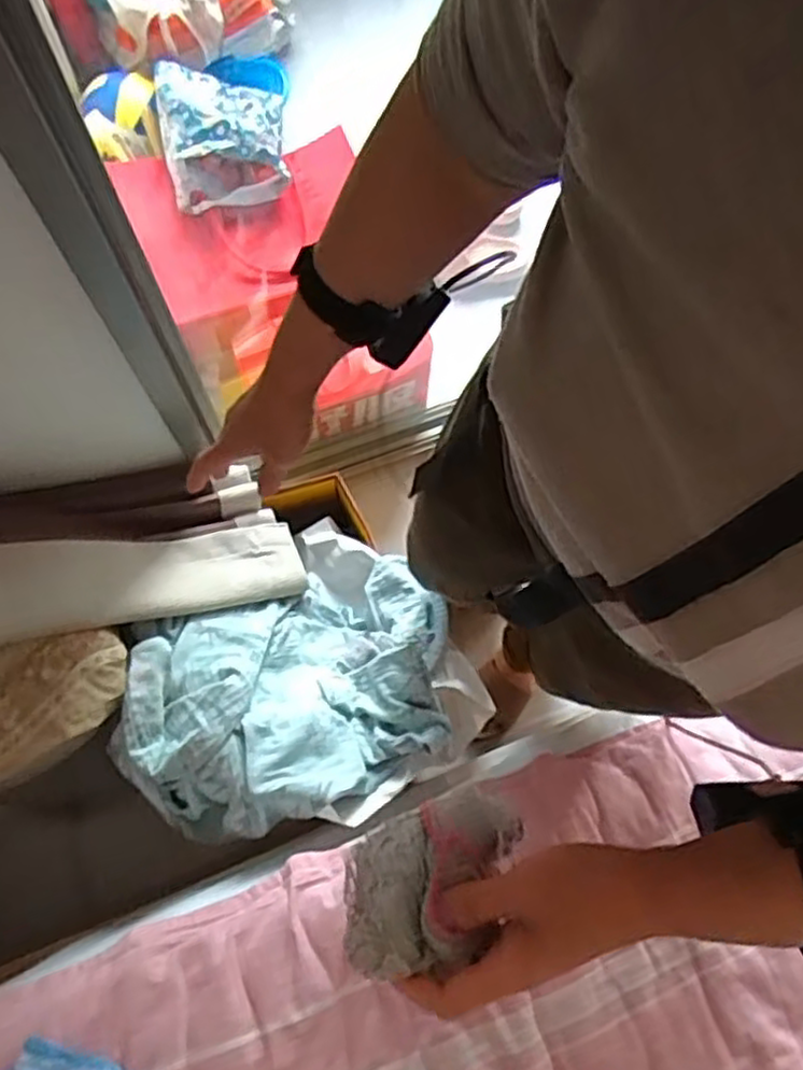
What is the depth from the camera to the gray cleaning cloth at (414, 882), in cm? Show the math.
Opposite edges: (434, 799), (434, 976)
Physical size across the view ≈ 9.8 cm
Size in pixels = 976 - 799 = 177 px
Focal length ≈ 770 px
Distance = focal length · physical size / size in pixels = 770 · 9.8 / 177 = 42.6 cm
